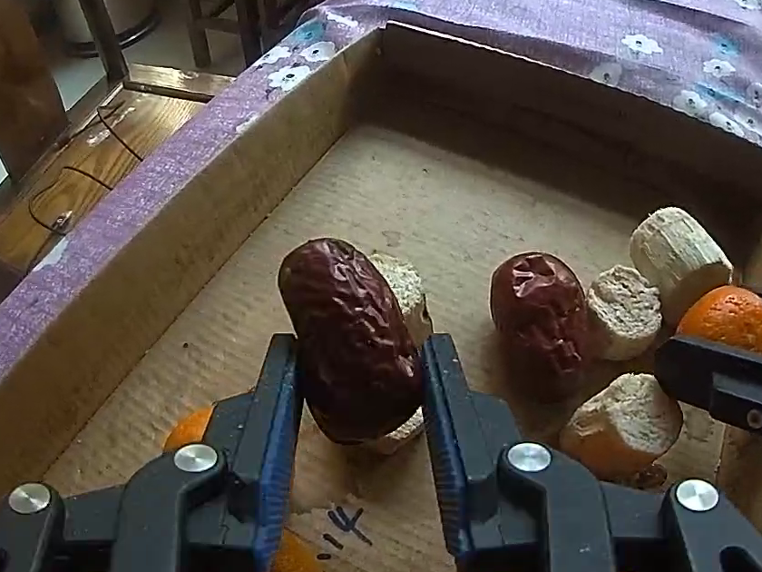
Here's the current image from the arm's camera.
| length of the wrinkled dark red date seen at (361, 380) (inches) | 1.7 |
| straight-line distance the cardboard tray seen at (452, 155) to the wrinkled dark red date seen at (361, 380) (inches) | 6.2 |
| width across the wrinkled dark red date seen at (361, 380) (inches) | 0.9 |
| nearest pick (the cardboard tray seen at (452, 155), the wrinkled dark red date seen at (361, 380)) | wrinkled dark red date |
